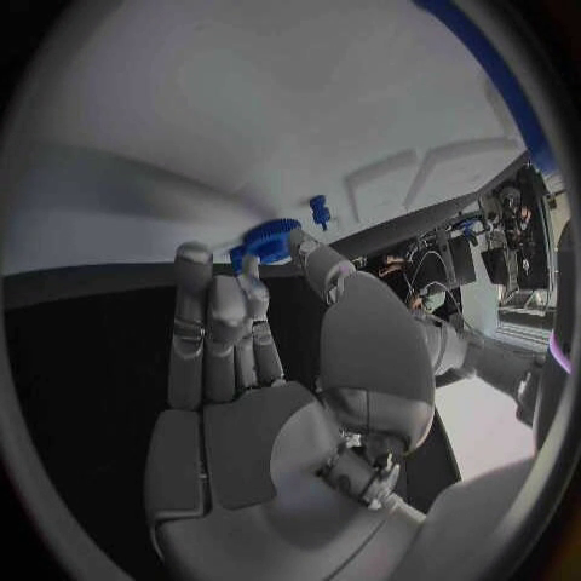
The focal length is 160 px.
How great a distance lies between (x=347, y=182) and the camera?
4.12 inches

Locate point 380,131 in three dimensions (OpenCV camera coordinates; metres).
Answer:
(0.049, -0.066, 0.061)

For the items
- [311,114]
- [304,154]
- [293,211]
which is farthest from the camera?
[293,211]

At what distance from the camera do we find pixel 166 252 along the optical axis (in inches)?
4.75

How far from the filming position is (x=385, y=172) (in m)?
0.088

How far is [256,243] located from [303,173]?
69 millimetres

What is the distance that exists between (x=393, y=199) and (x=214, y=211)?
0.163 metres

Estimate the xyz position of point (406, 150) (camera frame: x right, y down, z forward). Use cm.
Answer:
(7.8, -7.3, 7.4)

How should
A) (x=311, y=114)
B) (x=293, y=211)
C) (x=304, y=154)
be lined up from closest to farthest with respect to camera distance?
(x=311, y=114) → (x=304, y=154) → (x=293, y=211)

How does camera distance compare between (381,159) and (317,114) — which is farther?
(381,159)

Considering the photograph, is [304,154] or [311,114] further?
[304,154]

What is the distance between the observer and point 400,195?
0.414 ft

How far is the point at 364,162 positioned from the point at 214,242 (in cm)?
13.3

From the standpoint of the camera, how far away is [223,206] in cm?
9.6

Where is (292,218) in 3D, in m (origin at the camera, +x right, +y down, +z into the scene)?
(0.006, -0.053, 0.145)

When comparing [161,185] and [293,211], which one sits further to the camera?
[293,211]

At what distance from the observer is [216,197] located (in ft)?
0.280

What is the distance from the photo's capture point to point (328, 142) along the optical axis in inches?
2.63

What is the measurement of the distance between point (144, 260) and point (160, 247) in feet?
0.092

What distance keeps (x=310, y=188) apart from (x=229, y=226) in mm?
68

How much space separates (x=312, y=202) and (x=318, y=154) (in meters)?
0.045

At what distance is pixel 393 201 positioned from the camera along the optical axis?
13.9 centimetres

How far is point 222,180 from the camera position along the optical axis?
6.8 centimetres
